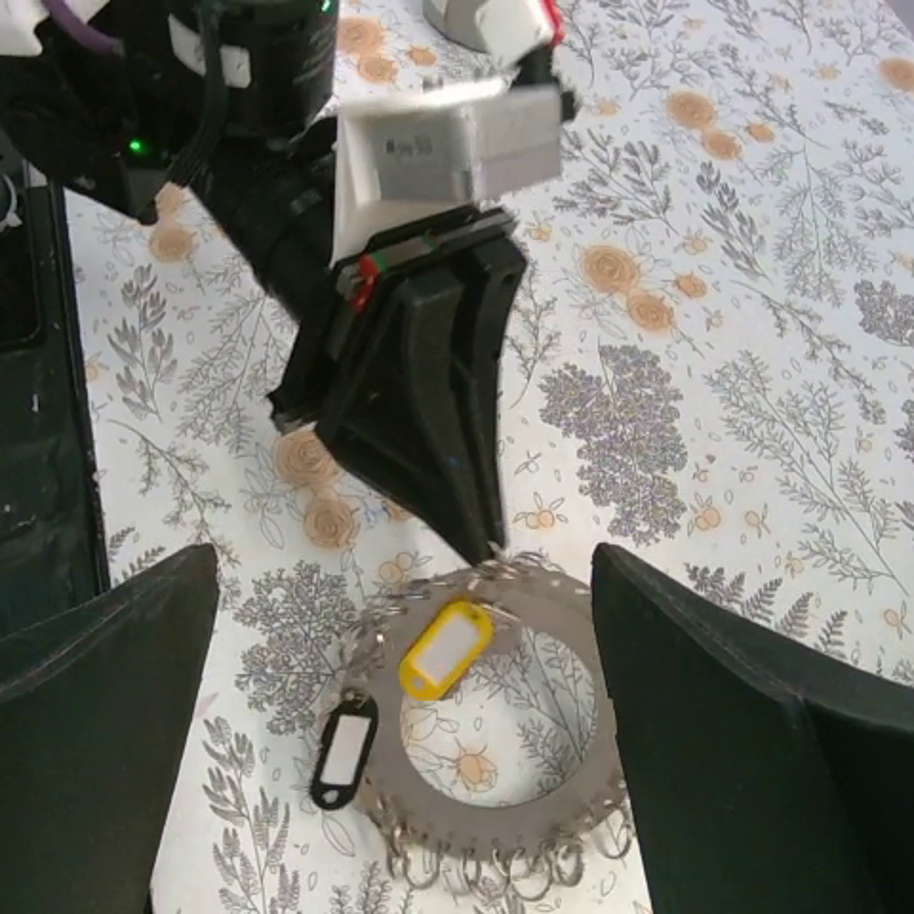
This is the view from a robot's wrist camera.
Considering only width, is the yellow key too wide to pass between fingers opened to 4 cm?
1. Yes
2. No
2
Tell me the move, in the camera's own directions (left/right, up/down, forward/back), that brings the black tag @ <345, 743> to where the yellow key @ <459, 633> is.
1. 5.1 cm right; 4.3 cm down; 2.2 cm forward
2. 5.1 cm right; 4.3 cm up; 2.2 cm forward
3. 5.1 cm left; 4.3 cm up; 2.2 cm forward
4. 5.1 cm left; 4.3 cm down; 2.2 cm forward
2
